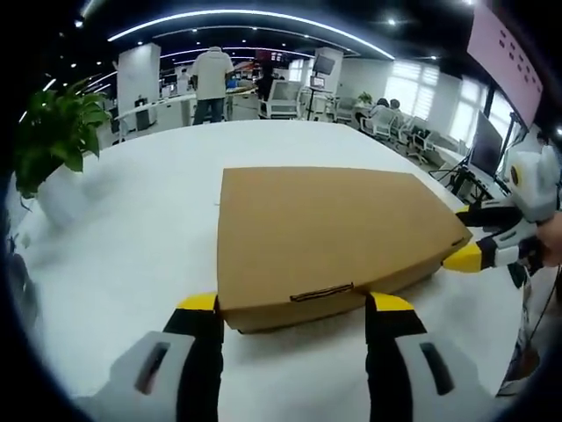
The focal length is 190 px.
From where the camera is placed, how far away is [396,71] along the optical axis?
3332 mm

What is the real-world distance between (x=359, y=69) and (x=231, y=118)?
4755mm

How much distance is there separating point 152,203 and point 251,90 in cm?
319.9

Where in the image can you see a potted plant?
(53, 132)

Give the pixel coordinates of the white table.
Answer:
(132, 237)

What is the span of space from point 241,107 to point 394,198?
293.6 centimetres

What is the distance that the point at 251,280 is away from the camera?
0.099 meters

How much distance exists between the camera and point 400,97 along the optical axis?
3.545m

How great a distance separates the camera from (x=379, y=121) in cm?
283.4

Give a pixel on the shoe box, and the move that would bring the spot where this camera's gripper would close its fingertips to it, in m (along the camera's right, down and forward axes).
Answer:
[329, 237], offset (0.030, -0.033, 0.007)

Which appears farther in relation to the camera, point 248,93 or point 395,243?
point 248,93

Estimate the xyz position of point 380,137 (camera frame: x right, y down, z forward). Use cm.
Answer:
(173.0, -147.6, 307.6)

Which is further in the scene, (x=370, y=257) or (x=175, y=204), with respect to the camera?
(x=175, y=204)

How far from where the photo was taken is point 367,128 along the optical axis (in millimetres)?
2984

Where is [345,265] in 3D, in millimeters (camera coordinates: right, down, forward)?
(35, 33, 115)

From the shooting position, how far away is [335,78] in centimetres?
501.3

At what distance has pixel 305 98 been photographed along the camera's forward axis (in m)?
3.536

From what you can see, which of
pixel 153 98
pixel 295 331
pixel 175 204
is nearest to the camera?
pixel 295 331

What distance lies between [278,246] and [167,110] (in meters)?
3.020

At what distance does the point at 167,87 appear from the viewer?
11.150 ft
